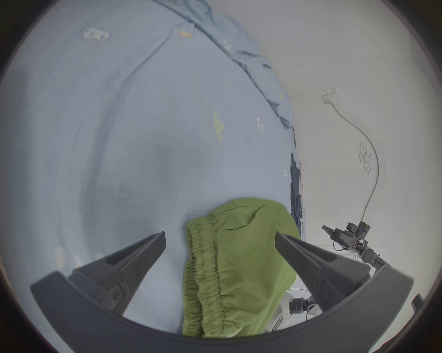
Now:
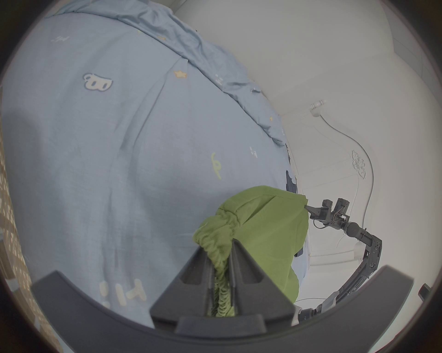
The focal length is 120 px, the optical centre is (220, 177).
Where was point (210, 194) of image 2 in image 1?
[207, 155]
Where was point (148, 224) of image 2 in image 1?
[125, 178]
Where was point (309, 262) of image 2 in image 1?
hidden
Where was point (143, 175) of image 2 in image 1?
[127, 120]
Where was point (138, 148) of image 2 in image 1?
[125, 92]
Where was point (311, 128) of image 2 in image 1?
[321, 115]
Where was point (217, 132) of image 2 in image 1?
[221, 93]
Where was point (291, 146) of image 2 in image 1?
[298, 131]
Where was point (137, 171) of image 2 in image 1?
[120, 115]
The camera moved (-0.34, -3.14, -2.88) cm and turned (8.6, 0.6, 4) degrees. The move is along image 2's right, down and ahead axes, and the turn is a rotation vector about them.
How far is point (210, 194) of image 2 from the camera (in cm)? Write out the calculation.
In image 1: (207, 155)
Lens distortion: small
Corrected for the turn = (207, 155) rotated by (-8.6, -0.6, -4) degrees = (205, 174)
Parallax in y = 174 − 194 = -20 px
Pixels from centre = 174 − 177 = -3 px
Depth = (focal length × move down − pixels from centre × move ahead) / parallax = (120 × (-3.14) − (-3) × (-2.88)) / (-20) = (-376.8 − 8.64) / (-20) = -385.44 / (-20) = 19.3 cm
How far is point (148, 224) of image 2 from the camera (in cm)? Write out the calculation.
In image 1: (125, 178)
Lens distortion: too large to triangulate
Depth ≈ 11.1 cm
